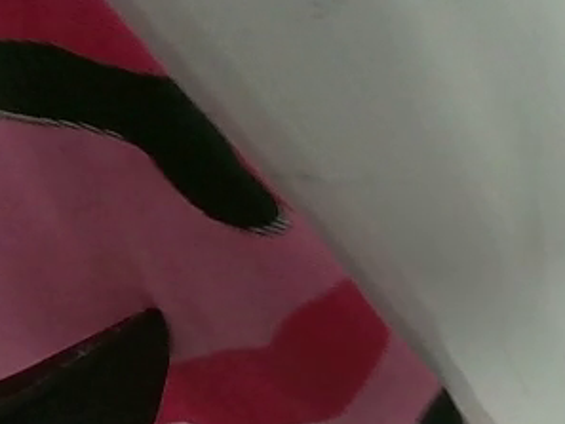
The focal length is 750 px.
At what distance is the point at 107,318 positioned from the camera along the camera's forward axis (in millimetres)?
145

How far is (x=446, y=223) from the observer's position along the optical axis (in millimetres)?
155

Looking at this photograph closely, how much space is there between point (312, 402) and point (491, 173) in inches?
2.47

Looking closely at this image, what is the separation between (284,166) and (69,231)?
4.0 centimetres

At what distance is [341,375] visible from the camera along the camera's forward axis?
162 millimetres

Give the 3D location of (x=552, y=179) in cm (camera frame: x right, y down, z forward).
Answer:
(5.7, -0.7, 15.1)

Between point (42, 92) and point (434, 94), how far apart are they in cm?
6.7

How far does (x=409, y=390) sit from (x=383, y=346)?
0.049ft

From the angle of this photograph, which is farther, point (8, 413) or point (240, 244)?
point (240, 244)

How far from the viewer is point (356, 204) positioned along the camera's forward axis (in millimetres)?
150

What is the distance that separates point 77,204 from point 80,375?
36 mm

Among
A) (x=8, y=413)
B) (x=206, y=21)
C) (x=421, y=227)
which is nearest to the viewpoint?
(x=8, y=413)

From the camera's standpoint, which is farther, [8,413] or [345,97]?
[345,97]

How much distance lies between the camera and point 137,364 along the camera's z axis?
4.99 inches

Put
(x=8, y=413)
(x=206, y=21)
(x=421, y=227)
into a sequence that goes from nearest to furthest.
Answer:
(x=8, y=413)
(x=206, y=21)
(x=421, y=227)

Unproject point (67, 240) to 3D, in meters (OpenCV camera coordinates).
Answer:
(-0.037, 0.005, 0.138)

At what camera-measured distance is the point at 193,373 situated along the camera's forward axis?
0.155 meters

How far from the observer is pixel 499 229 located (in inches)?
6.16

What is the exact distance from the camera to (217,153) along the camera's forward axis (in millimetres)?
134

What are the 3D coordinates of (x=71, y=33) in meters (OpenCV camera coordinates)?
(-0.032, -0.027, 0.120)

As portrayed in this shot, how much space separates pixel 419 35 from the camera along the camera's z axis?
0.133m

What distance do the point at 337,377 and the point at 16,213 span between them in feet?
0.238
